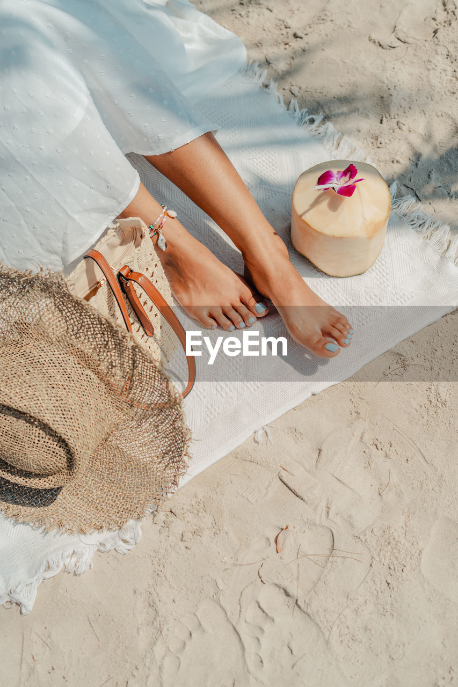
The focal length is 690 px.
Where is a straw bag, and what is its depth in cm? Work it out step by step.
Pixel: (132, 290)
Edge pixels: (101, 239), (190, 389)
Size in the image = √((190 - 101)² + (389 - 239)²) = 174 px
Real size ≈ 27.0 cm
Distance from the camera = focal length × real size / size in the image = 690 × 27.0 / 174 = 107.1 cm
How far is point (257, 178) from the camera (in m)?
1.421
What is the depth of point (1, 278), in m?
0.953
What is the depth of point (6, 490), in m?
1.067
